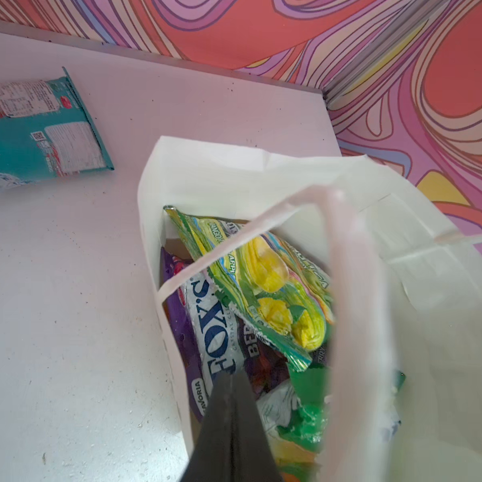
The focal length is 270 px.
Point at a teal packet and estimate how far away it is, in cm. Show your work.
Position in the image: (29, 121)
Edges: (22, 81), (42, 179)
Apparent size = sqrt((42 - 22)^2 + (179 - 81)^2) = 100 px
Actual size ≈ 12.2 cm
Distance = focal length * actual size / apparent size = 270 * 12.2 / 100 = 32.9 cm
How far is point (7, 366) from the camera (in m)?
0.28
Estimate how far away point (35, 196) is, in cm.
32.8
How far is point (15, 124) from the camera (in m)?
0.30
